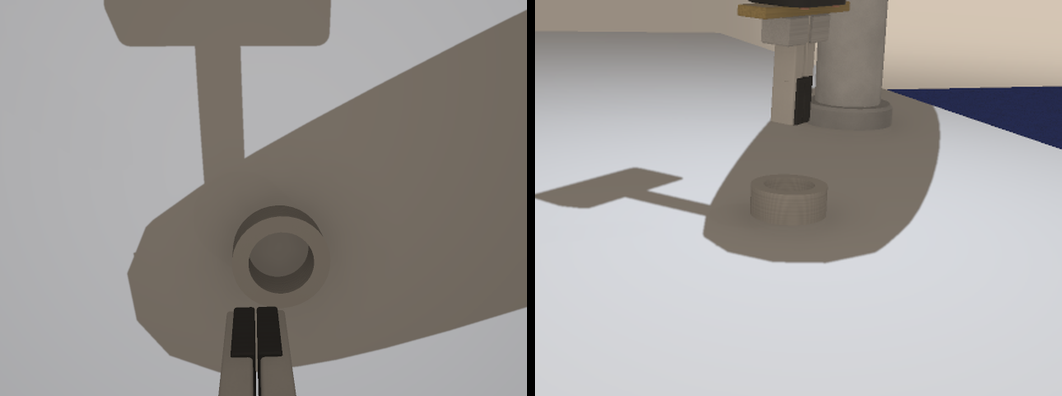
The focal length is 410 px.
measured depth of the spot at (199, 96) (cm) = 19.5
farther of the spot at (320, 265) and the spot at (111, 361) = spot at (111, 361)
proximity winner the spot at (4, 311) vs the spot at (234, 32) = spot at (234, 32)
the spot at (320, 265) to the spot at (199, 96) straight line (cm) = 10.0
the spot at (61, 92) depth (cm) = 19.2
